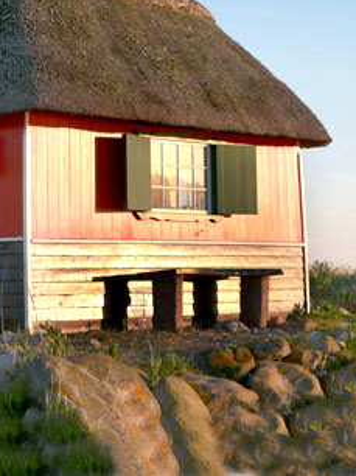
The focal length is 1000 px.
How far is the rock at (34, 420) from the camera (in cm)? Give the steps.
Edge pixels: (33, 407), (33, 432)
Actual size ≈ 19.7 cm
Size in pixels = 432 − 407 = 25 px
Depth = focal length × actual size / size in pixels = 1000 × 19.7 / 25 = 788.0 cm
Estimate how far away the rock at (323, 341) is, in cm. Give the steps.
Edge pixels: (309, 335), (340, 350)
Actual size ≈ 38.2 cm
Size in pixels = √((340 − 309)² + (350 − 335)²) = 34 px
Depth = focal length × actual size / size in pixels = 1000 × 38.2 / 34 = 1123.5 cm
